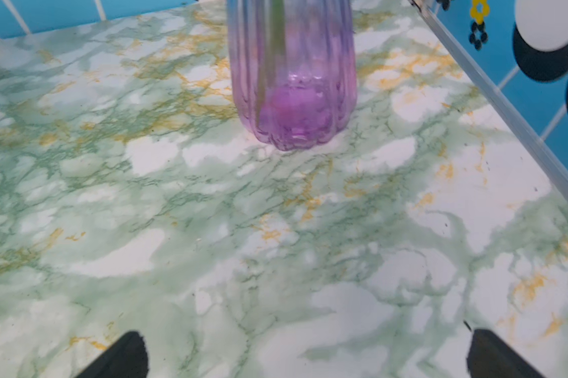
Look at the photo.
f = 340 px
the purple-blue vase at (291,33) distance (gripper tips) (cm): 18.8
